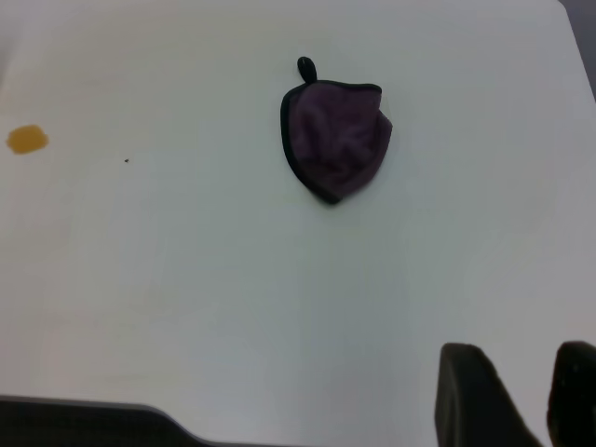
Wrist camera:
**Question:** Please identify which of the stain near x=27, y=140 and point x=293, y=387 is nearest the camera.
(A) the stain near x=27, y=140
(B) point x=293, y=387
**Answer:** B

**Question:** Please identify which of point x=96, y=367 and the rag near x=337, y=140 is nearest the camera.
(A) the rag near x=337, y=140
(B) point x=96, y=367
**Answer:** B

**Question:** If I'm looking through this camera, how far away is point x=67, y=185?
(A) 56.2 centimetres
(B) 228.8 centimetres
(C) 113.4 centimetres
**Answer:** A

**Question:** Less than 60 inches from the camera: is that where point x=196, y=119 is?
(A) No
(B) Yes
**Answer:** B

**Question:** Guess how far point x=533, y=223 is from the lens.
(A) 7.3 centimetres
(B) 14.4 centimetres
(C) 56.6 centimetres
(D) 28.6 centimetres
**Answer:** C

